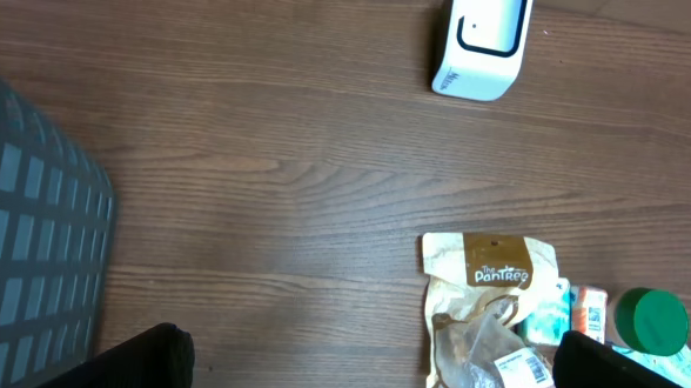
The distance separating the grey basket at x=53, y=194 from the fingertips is 26.5 cm.
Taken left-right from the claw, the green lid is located 28.3 cm to the right.
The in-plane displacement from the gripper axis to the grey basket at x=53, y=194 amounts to 21.0 cm to the left and 2.7 cm down.
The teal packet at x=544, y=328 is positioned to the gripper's right.
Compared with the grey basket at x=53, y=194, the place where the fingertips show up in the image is lower.
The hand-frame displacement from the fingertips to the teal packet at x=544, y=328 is 19.3 cm to the right, 22.5 cm down and 24.9 cm forward.
